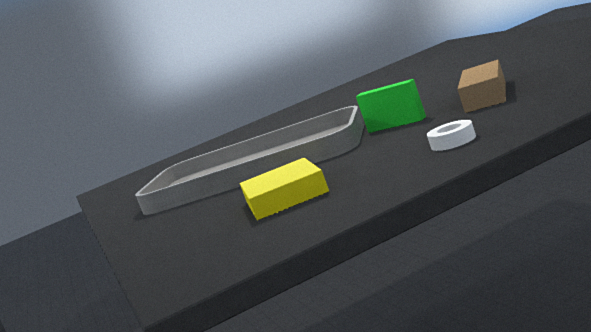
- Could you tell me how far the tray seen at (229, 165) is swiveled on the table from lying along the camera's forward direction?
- Roughly 77 degrees.
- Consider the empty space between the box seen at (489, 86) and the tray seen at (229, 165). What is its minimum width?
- Roughly 16.4 centimetres.
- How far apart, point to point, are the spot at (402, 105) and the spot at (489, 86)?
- Roughly 13.9 centimetres.
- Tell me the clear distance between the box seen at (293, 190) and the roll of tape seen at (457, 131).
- Roughly 14.2 centimetres.
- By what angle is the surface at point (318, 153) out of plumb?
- Roughly 0 degrees.
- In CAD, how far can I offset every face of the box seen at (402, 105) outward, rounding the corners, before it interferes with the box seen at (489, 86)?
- Roughly 6.3 centimetres.
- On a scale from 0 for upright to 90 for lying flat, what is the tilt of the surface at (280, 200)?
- Roughly 0 degrees.
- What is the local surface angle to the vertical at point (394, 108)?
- Roughly 0 degrees.
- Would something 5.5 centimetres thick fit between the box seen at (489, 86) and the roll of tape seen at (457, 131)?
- Yes.
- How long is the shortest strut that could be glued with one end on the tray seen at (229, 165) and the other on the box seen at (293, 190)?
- Roughly 8.1 centimetres.
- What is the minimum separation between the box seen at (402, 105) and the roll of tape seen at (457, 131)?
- Roughly 16.0 centimetres.
